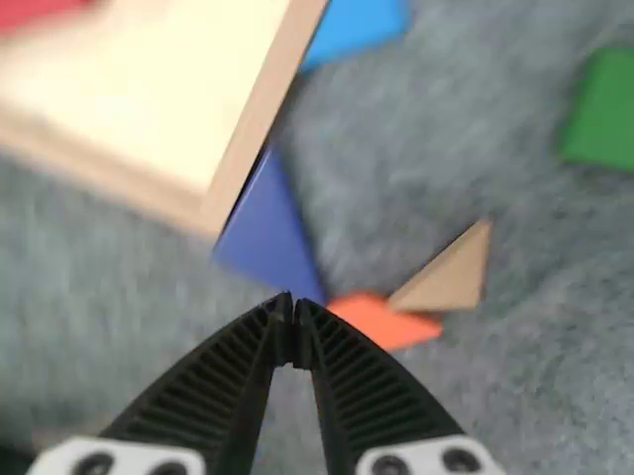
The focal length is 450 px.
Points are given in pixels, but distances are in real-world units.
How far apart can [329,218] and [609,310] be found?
0.118 metres

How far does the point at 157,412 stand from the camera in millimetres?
82

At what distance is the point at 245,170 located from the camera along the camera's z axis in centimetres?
14.8

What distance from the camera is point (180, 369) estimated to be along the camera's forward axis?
0.092m

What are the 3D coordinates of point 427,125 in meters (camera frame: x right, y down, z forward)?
(0.039, -0.036, 0.152)

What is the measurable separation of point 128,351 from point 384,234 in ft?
0.378

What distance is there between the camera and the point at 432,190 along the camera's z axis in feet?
0.528

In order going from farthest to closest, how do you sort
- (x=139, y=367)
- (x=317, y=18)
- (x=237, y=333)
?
(x=139, y=367)
(x=317, y=18)
(x=237, y=333)

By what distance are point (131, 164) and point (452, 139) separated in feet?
0.359

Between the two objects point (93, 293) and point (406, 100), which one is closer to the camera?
point (406, 100)

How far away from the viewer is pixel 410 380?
93 mm

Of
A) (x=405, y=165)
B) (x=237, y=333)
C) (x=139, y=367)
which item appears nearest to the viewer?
(x=237, y=333)

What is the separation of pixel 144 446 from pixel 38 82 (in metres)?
0.125

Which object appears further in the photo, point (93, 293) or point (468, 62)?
point (93, 293)

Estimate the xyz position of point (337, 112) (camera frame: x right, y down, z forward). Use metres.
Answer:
(0.008, -0.040, 0.151)

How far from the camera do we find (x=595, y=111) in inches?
5.59

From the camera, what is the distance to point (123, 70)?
0.143 meters

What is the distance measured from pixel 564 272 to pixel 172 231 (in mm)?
148

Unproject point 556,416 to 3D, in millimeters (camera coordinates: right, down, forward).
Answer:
(107, 81, 198)

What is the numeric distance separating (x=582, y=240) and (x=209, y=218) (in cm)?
13.7

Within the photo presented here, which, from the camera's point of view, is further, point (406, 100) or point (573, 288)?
point (573, 288)

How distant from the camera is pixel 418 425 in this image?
82mm

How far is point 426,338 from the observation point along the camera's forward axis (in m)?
0.184
